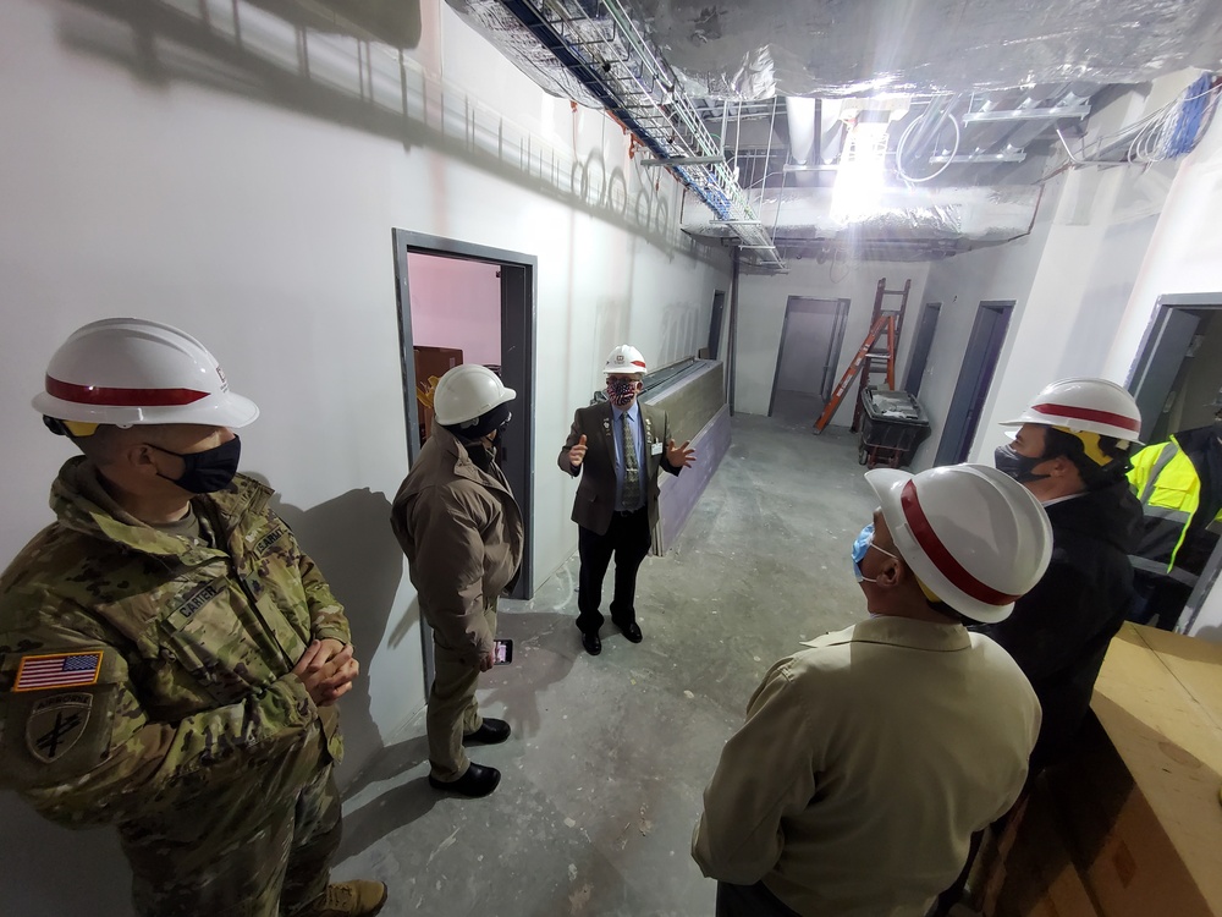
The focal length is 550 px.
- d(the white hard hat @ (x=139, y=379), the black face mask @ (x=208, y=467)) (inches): 5.8
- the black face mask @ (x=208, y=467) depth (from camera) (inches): 32.6
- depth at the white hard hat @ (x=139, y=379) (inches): 30.5
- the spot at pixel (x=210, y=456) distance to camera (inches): 32.6
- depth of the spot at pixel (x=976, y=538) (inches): 29.3
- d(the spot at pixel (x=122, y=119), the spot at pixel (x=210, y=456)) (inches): 20.9
